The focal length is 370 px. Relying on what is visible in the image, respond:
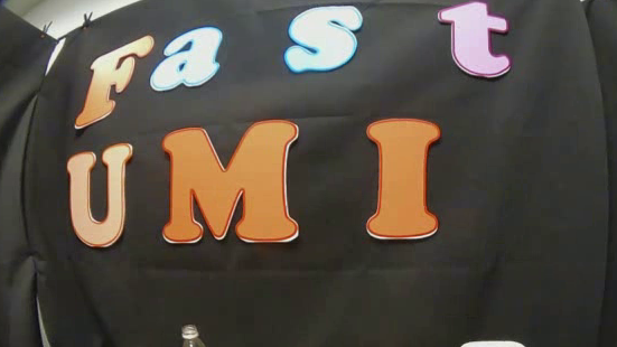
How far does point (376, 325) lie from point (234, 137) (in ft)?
2.027

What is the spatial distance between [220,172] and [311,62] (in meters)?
0.382

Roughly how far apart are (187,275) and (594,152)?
44.32 inches

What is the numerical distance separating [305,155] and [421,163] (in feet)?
0.890

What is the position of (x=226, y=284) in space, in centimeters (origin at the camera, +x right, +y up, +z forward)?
(-21.5, -29.0, 83.5)

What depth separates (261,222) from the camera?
0.838 meters

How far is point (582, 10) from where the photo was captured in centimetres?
82.2

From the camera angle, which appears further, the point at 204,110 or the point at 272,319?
the point at 204,110

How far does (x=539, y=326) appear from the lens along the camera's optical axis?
66.3 centimetres

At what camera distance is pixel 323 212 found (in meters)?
0.817

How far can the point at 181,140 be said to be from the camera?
0.919m

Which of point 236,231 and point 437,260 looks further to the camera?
point 236,231

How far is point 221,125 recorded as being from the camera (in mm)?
909

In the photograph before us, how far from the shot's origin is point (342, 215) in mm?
807

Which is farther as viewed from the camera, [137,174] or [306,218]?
[137,174]

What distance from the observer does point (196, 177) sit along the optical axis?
892mm

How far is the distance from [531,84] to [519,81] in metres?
0.037

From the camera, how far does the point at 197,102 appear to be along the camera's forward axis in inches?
36.86

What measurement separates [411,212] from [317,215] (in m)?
0.214

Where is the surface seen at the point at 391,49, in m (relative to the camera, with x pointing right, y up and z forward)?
(0.185, 0.370, 0.873)

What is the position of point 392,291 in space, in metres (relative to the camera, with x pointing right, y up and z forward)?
(0.182, -0.301, 0.753)
